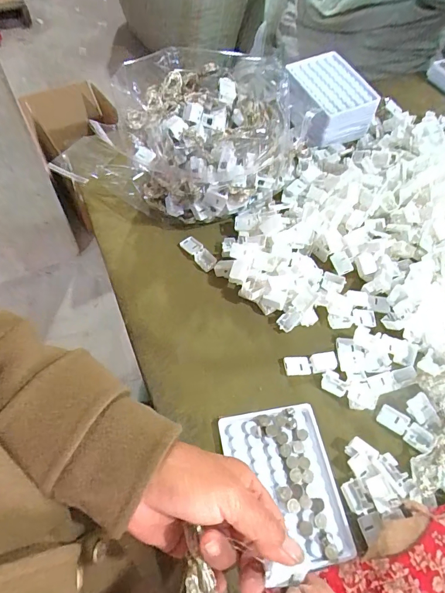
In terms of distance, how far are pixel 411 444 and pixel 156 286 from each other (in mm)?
311

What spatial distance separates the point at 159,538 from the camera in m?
0.249

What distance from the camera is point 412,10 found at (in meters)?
1.355

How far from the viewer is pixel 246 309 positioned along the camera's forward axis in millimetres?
435

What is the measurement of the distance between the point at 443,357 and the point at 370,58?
158.4cm

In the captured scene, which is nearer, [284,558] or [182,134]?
[284,558]

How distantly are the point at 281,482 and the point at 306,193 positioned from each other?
365 millimetres

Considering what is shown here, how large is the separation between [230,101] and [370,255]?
0.812 ft

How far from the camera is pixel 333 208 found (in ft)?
1.590

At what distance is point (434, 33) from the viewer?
4.868 feet

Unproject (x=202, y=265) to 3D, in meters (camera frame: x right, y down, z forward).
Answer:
(-0.024, -0.037, 0.461)

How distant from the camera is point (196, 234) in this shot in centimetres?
49.1

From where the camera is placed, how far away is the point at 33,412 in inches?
9.36

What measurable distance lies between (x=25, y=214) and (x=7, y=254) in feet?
0.449

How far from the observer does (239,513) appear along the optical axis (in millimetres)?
232

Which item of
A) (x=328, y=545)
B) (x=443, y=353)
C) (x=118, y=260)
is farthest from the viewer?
(x=118, y=260)

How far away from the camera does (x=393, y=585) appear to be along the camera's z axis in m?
0.286

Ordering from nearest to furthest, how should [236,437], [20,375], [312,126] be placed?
[20,375] → [236,437] → [312,126]

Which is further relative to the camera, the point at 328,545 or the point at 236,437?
the point at 236,437

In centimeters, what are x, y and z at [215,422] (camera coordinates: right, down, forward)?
(-0.7, 12.2, 36.7)

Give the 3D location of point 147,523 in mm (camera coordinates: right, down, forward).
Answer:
(-48, 145, 242)

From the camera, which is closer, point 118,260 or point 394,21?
point 118,260

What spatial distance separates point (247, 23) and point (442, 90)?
1473 millimetres
